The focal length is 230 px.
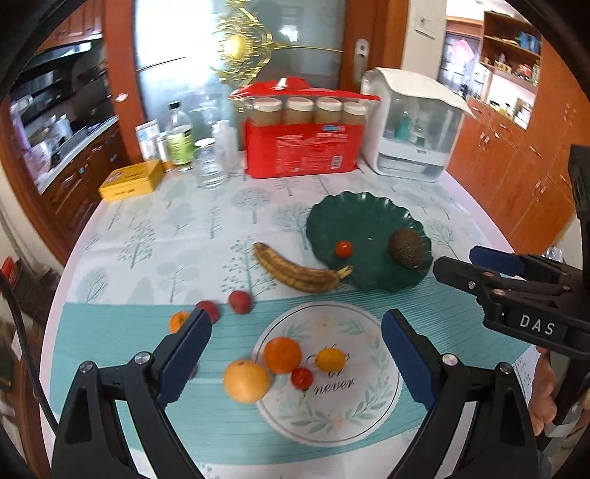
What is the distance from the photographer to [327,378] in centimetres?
25.1

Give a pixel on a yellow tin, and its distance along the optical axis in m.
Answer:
[130, 180], 0.450 m

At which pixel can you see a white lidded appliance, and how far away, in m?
(413,125), 0.462 m

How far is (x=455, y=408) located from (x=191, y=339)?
0.341ft

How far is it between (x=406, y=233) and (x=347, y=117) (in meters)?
0.29

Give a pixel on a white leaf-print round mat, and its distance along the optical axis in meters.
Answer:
(350, 416), 0.217 meters

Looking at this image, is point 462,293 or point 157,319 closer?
point 157,319

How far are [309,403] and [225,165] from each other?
51.1cm

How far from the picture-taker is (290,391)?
239 millimetres

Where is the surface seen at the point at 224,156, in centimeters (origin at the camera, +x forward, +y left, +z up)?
(49.7, 16.7, 22.4)

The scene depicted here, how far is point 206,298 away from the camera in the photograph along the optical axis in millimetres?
316

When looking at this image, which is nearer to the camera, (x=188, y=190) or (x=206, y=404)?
(x=206, y=404)

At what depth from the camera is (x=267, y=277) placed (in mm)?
347

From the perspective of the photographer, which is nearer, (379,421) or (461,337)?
(379,421)

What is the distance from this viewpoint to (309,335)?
0.29m

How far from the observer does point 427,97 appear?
37.7 cm

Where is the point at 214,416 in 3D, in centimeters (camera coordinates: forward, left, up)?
(20.9, 9.6, -20.2)

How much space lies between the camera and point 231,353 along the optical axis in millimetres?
267

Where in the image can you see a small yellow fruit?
(330, 359)

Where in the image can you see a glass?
(210,166)

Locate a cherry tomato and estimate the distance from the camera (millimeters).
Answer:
(343, 249), 356 millimeters

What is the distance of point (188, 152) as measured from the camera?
0.52 metres

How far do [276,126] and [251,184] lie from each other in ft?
0.50
